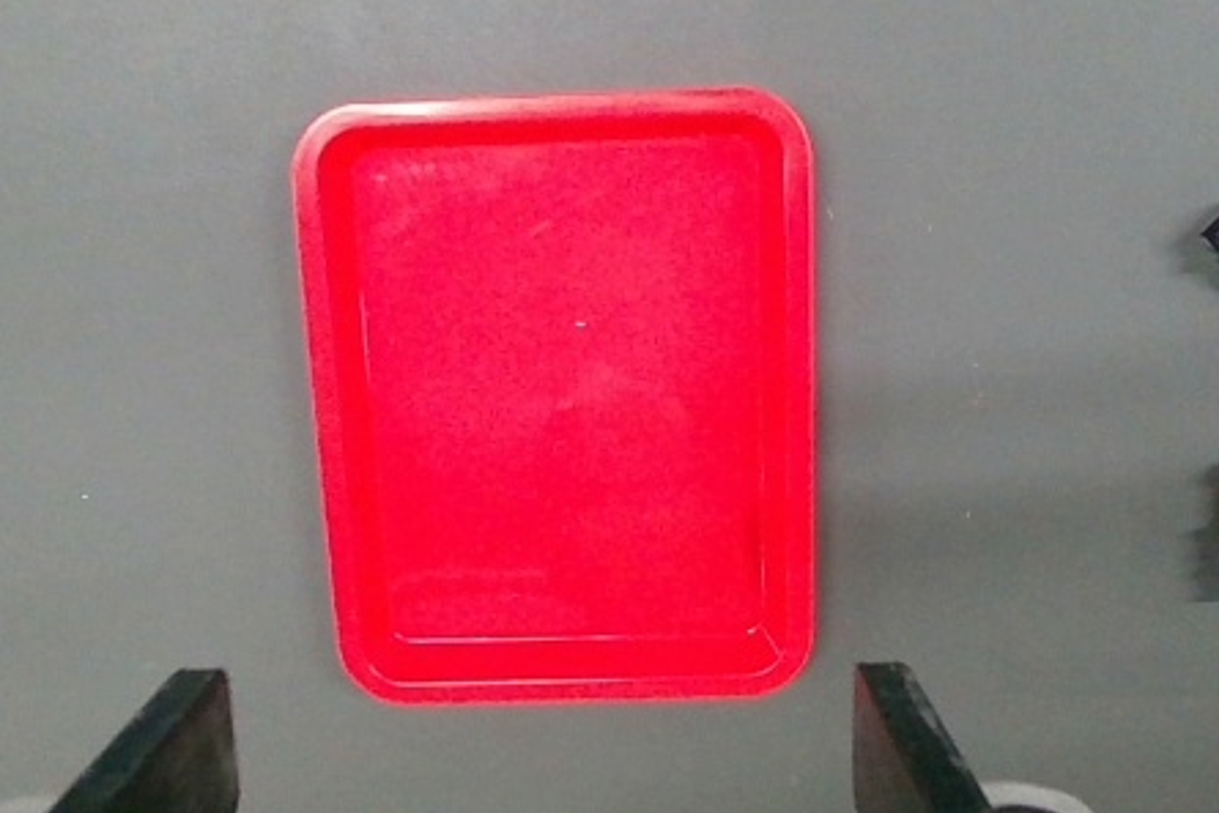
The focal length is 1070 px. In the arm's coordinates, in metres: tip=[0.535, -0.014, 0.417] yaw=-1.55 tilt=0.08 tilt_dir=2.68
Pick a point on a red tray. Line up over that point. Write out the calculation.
Red tray: pixel (560, 283)
Where the gripper would land: (624, 325)
Error right in the picture ≈ -0.034 m
Error up in the picture ≈ 0.024 m
Picture right, in the arm's axes = (cos(yaw), sin(yaw)) = (cos(-1.55), sin(-1.55)) = (0.021, -1.000)
Picture up, in the arm's axes = (-sin(yaw), cos(yaw)) = (1.000, 0.021)
Move = error right * picture right + error up * picture up = -0.034 * (0.021, -1.000) + 0.024 * (1.000, 0.021) = (0.023, 0.035) m
Goal = tip + move = (0.535, -0.014) + (0.023, 0.035) = (0.558, 0.021) m
Length of the move = sqrt(0.023^2 + 0.035^2) = 0.042 m
Already lined up (within 0.02 m)? 0.042 >= 0.02, so no
